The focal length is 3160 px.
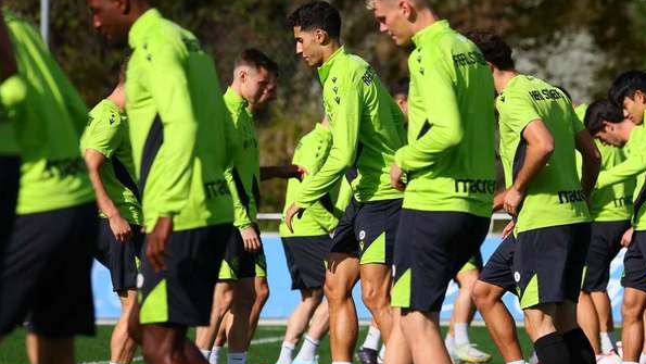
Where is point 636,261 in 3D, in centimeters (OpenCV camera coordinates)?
(247, 62, 2476)

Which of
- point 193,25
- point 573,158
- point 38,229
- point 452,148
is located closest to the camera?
point 38,229

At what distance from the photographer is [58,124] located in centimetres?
1126

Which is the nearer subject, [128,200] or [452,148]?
[452,148]

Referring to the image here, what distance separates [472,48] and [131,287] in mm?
6469

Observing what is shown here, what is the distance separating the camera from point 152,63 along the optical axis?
12208 mm

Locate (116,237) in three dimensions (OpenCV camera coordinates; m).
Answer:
(-1.30, 0.35, 19.95)

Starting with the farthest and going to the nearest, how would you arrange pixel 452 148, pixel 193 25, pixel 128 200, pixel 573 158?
pixel 193 25, pixel 128 200, pixel 573 158, pixel 452 148

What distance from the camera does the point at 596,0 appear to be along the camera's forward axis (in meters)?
62.3

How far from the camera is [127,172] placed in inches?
819

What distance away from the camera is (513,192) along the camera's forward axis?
16.7 metres

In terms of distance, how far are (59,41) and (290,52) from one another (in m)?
4.75

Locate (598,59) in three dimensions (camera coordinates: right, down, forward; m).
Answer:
(5.62, -2.50, 64.25)

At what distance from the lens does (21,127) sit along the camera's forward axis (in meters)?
11.1

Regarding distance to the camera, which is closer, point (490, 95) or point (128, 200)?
point (490, 95)

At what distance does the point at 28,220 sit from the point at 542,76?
53.1 m

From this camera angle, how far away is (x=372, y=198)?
63.8 feet

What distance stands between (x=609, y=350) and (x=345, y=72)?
988cm

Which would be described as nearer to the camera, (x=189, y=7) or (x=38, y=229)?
(x=38, y=229)

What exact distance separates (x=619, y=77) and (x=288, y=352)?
4196 millimetres

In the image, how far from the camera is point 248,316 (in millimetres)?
22099

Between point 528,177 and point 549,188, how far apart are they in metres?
0.46

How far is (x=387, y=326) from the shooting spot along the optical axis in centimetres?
1913
